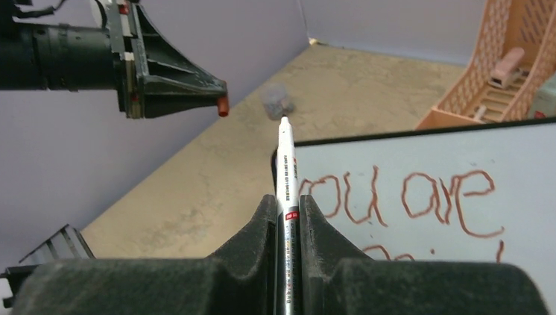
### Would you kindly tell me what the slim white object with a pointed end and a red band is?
It looks like a marker.

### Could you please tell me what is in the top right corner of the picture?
An orange basket with openings in its sides.

### What's the distance to the cap at (224, 105) from the camera position?
33.7 centimetres

### How far back is the whiteboard at (553, 283) relative to the marker at (285, 171), as seen by the camera?
8.8 centimetres

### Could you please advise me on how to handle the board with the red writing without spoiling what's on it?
Please hold it by its dark edges and avoid touching the writing, as it may smudge.

### What's the length of the vector from the organizer at (485, 59) to the cap at (224, 105)?
43.0 centimetres

### At what distance from the camera does the organizer at (485, 59) appear?
50.1 centimetres

